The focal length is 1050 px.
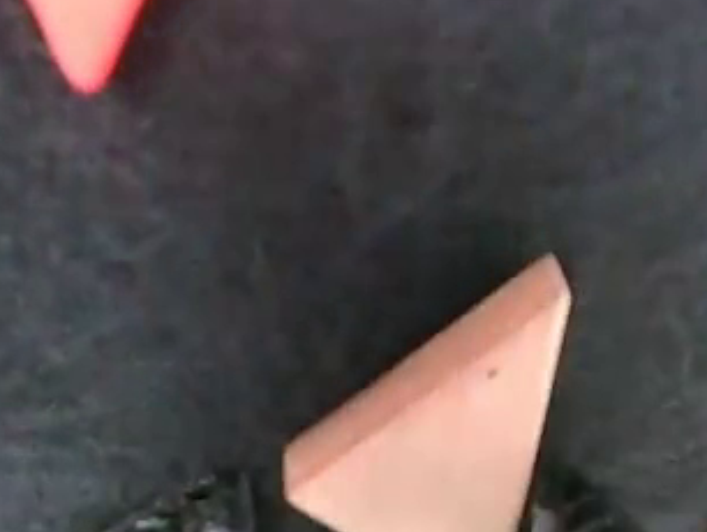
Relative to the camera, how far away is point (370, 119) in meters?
0.09

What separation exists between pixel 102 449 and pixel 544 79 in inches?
2.27

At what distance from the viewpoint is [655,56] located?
0.295ft

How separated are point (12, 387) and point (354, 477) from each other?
3.6 cm

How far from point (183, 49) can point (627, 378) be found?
5.7 cm

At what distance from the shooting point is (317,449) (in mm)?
108

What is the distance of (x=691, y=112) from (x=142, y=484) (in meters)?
0.07

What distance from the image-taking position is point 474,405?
10.4 cm

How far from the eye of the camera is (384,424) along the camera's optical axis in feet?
0.34

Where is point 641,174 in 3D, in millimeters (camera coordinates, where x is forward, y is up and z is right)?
(96, 8, 26)

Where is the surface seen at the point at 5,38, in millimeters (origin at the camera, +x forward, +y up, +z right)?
(82, 18, -27)

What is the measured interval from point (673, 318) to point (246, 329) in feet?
0.14

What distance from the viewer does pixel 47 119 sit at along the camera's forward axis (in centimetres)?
8.7

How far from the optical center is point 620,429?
0.376 ft

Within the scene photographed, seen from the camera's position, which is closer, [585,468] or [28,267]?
[28,267]

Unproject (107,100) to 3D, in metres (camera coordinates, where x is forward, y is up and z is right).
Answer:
(0.086, 0.013, -0.020)

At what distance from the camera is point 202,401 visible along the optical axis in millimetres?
106

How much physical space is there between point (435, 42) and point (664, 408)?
51 millimetres

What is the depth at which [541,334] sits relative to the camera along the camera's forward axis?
0.325 feet
